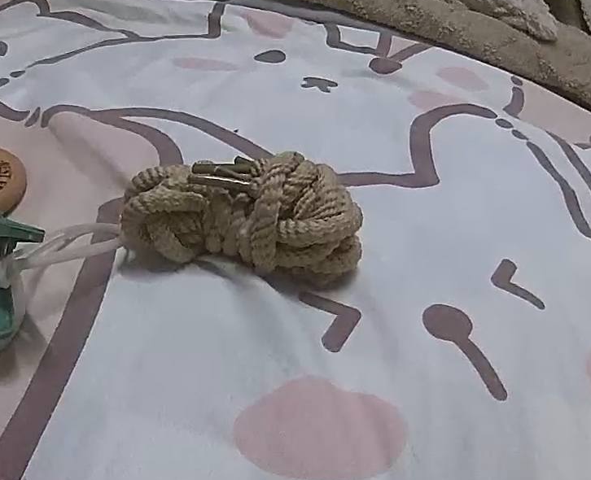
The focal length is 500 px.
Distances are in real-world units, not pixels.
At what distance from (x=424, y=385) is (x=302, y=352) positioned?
0.118 feet

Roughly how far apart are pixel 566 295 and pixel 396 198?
0.082 meters

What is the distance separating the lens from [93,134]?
9.28 inches

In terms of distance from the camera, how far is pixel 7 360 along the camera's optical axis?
0.397ft

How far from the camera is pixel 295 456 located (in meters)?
0.109

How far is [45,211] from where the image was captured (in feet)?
0.592

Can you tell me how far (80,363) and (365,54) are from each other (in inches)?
13.64

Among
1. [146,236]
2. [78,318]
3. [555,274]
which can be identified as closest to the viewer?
[78,318]

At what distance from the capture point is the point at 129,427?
0.110 metres

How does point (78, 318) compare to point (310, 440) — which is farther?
point (78, 318)

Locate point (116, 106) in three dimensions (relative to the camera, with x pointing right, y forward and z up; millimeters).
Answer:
(-97, 270, 81)

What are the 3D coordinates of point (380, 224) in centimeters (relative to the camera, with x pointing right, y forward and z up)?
(3.4, 19.9, 0.7)

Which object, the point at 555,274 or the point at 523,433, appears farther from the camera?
the point at 555,274

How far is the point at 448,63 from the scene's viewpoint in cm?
41.2

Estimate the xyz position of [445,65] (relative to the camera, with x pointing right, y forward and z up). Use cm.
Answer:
(13.3, 40.9, 15.7)

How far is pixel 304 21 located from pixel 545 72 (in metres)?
0.298

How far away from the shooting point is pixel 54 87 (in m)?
0.288

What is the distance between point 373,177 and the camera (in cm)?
23.1

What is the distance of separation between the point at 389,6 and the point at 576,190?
1.204 feet

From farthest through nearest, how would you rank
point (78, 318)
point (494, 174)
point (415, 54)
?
point (415, 54)
point (494, 174)
point (78, 318)

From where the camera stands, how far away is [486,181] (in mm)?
245

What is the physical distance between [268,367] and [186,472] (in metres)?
0.038

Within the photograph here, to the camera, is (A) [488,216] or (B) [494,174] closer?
(A) [488,216]
